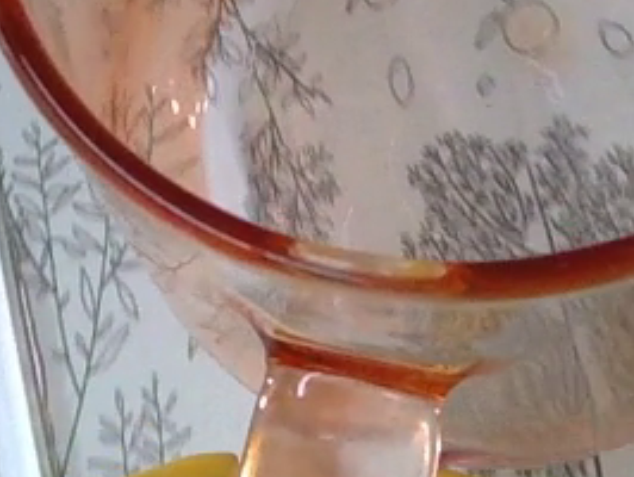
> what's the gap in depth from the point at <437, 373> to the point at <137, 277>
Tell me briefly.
I'd say 3.7 in.
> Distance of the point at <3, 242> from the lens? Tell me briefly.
6.9 in or so.
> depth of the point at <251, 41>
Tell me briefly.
Roughly 6.6 in from the viewpoint.
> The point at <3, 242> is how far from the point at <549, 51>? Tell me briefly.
About 4.1 in.
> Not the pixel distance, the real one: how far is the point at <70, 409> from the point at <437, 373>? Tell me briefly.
Best guess: 4.3 in.
